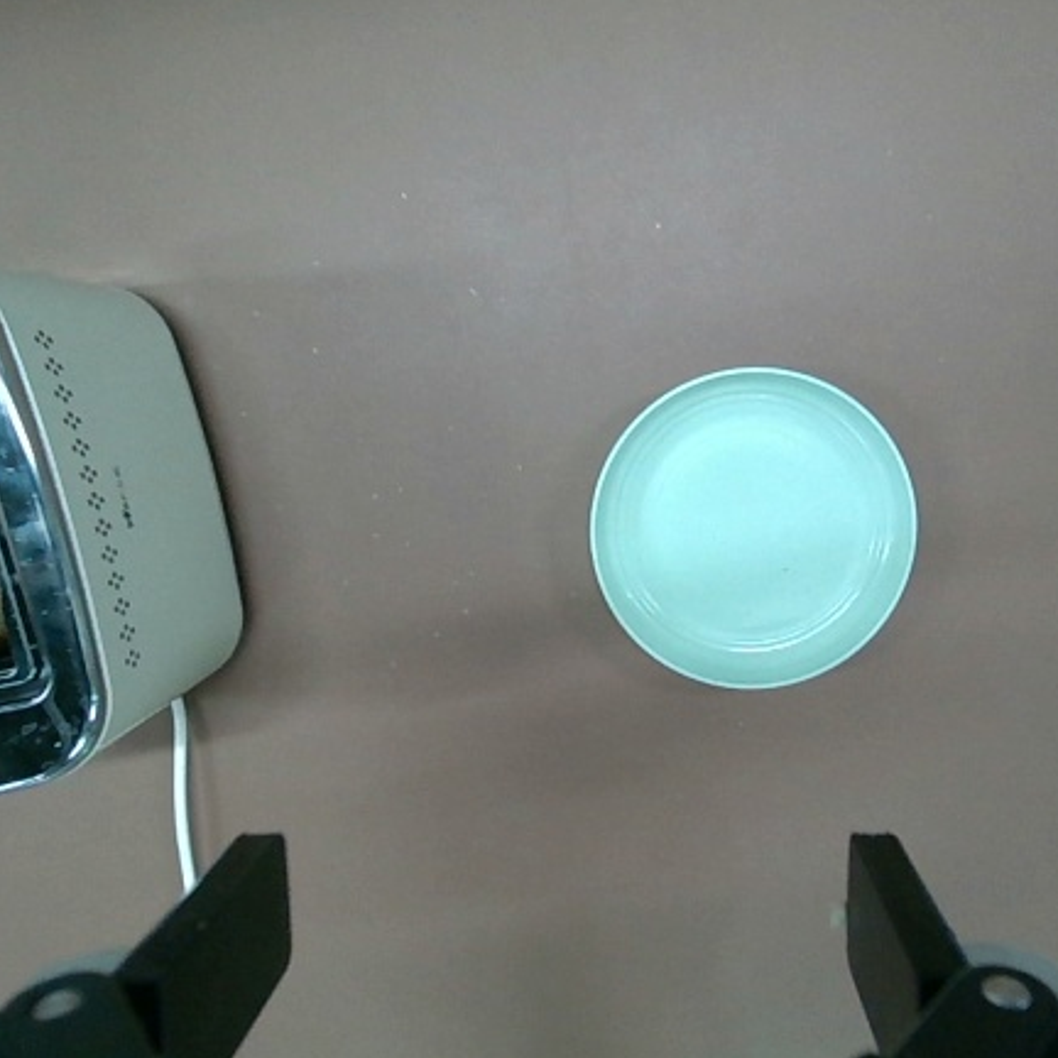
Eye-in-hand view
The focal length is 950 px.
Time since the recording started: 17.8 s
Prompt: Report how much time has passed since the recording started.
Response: 17.8 seconds have passed since the recording started.

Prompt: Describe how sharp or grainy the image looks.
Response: The image is slightly soft and grainy, but the main objects are still clear.

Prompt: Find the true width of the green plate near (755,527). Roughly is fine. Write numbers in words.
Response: eight inches

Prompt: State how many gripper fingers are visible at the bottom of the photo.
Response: Two gripper fingers

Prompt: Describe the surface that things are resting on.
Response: It is a plain, brownish-grey flat surface with a few tiny light specks.

